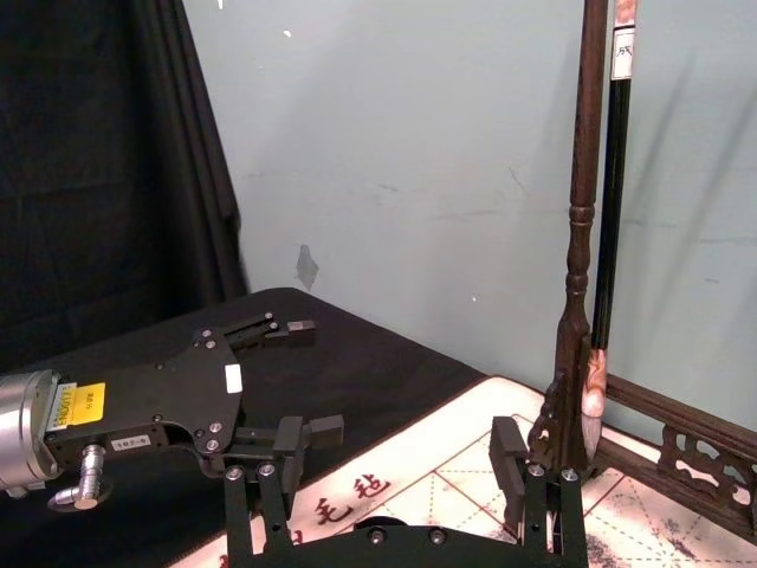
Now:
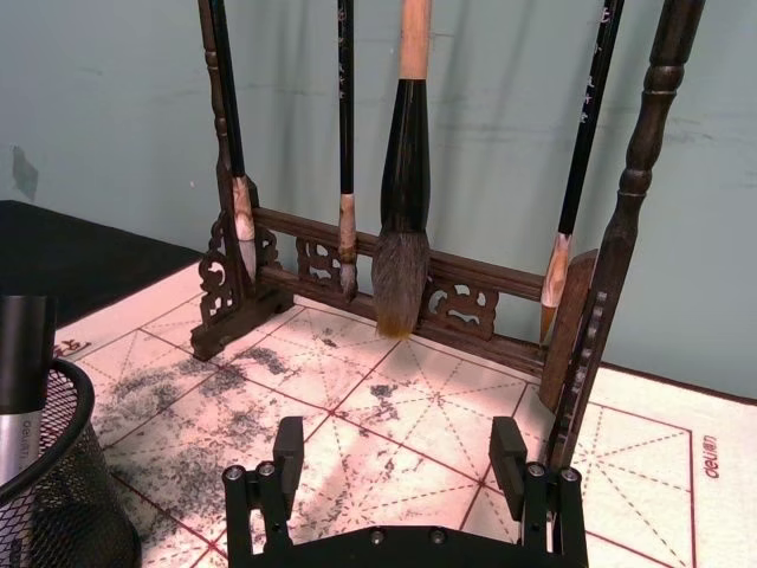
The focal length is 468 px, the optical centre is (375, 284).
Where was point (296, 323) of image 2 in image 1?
[620, 499]
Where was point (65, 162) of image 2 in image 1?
[345, 262]
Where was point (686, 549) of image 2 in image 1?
out of view
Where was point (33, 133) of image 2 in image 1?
[321, 234]
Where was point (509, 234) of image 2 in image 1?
out of view
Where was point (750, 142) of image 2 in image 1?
out of view
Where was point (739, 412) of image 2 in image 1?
out of view
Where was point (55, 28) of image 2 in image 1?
[358, 151]
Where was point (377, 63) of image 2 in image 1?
out of view
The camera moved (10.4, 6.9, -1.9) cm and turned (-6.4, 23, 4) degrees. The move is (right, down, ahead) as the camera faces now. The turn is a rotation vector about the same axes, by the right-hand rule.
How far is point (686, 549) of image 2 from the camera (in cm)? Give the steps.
Same point in image 1: out of view, so can't triangulate
Depth ≈ 21.9 cm
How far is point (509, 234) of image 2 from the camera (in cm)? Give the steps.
Same point in image 1: out of view, so can't triangulate
Depth ≈ 35.8 cm
